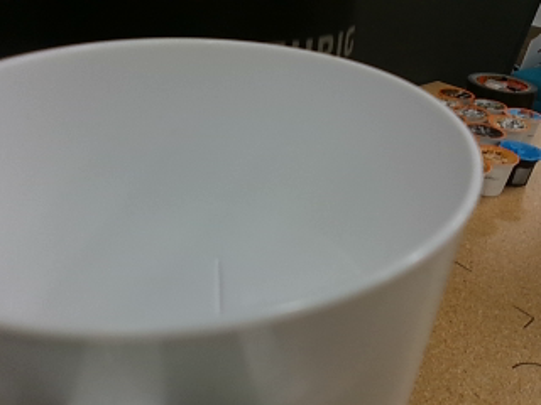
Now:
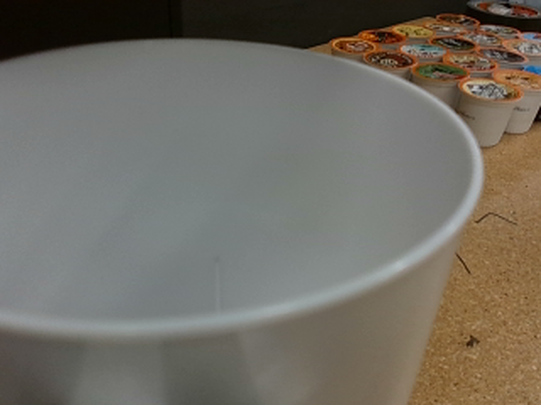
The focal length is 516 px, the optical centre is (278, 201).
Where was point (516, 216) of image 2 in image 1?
[472, 265]
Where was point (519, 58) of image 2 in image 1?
[499, 133]
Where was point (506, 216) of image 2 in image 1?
[464, 264]
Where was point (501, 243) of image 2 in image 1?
[456, 284]
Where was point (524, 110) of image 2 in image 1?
[495, 179]
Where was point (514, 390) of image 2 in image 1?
[442, 384]
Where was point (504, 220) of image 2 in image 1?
[462, 267]
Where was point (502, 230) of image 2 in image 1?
[459, 274]
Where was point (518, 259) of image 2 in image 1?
[466, 296]
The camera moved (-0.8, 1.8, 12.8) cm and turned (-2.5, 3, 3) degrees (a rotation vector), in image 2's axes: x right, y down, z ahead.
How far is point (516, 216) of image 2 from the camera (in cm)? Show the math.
Same point in image 1: (472, 265)
Lens distortion: small
Without the rotation = (472, 265) rotated by (2.5, -3, -3) degrees = (443, 232)
Disparity in x = 443 - 516 = -73 px
Pixels from centre = 443 - 278 = 165 px
Depth = (focal length × move right - pixels from centre × move ahead) / disparity = (516 × (-0.8) - 165 × 12.8) / (-73) = (-412.8 - 2112) / (-73) = -2524.8 / (-73) = 34.6 cm
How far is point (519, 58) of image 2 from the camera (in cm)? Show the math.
Same point in image 1: (499, 133)
Lens distortion: small
Without the rotation = (499, 133) rotated by (2.5, -3, -3) degrees = (465, 101)
Disparity in x = 465 - 519 = -54 px
Pixels from centre = 465 - 278 = 187 px
Depth = (focal length × move right - pixels from centre × move ahead) / disparity = (516 × (-0.8) - 187 × 12.8) / (-54) = (-412.8 - 2393.6) / (-54) = -2806.4 / (-54) = 52.0 cm
